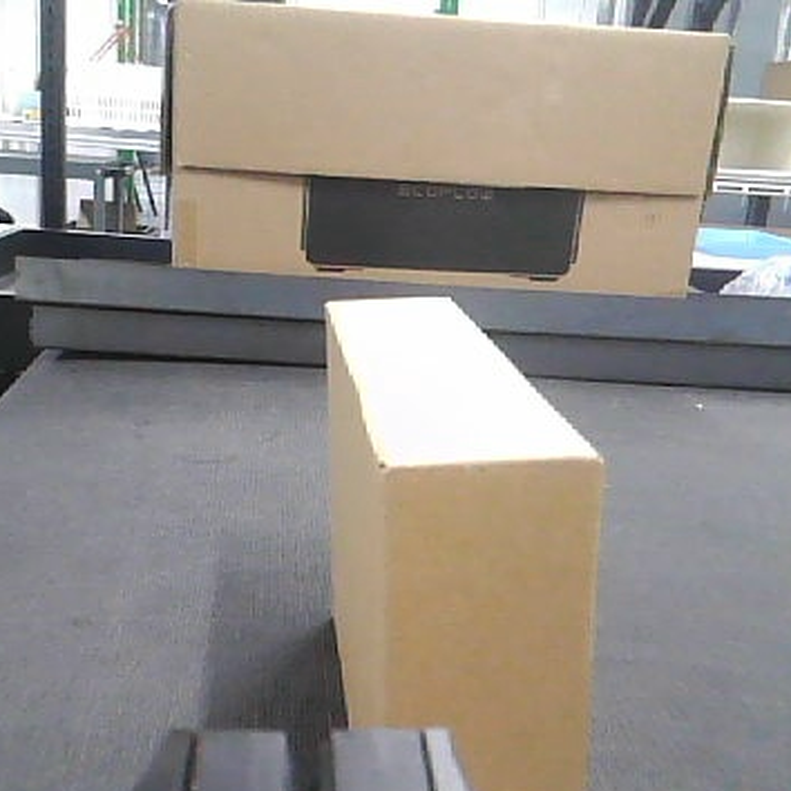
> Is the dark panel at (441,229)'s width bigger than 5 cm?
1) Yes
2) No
1
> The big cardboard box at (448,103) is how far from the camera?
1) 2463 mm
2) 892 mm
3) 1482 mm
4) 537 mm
2
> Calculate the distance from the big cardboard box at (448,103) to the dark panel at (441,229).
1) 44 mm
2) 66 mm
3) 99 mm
3
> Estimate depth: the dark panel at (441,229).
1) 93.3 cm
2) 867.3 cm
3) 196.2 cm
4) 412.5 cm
1
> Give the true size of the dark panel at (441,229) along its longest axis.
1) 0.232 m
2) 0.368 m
1
